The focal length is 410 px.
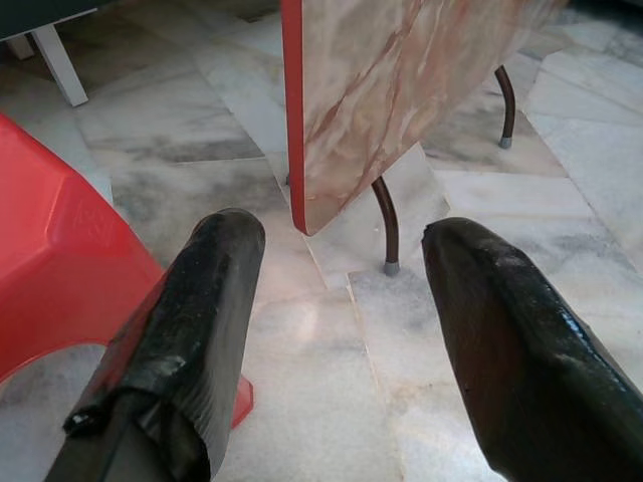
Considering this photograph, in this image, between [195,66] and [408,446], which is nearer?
[408,446]

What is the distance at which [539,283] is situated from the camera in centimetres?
6.5

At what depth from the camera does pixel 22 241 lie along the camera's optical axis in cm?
19.0

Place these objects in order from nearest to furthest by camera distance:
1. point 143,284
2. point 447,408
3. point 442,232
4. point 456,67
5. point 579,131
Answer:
point 442,232 < point 143,284 < point 456,67 < point 447,408 < point 579,131

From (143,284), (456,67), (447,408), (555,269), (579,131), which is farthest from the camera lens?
(579,131)

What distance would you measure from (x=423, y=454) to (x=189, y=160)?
2.217ft

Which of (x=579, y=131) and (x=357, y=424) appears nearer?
(x=357, y=424)

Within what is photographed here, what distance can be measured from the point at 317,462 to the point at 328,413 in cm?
6.4

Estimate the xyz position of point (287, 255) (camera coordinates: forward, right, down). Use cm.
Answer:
(72.2, -5.9, 3.7)

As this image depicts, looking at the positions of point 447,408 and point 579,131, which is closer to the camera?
point 447,408

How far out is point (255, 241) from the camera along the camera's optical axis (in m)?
0.095

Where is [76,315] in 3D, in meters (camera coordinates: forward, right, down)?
(0.223, -0.134, 0.045)

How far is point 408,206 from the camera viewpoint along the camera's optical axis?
2.655 feet

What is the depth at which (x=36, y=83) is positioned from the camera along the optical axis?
93.2cm

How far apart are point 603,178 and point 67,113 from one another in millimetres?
1193

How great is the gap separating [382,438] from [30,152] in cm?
52.8

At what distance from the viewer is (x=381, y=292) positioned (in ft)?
2.265

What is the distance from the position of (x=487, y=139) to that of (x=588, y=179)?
23.3cm

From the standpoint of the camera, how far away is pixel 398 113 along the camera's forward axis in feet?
1.504

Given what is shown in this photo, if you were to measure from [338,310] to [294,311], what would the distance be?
70 millimetres

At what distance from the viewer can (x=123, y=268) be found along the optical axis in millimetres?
244

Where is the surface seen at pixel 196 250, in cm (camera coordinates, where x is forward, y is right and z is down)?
(7.3, -2.3, 0.3)

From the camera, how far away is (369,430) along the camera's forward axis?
1.848 feet
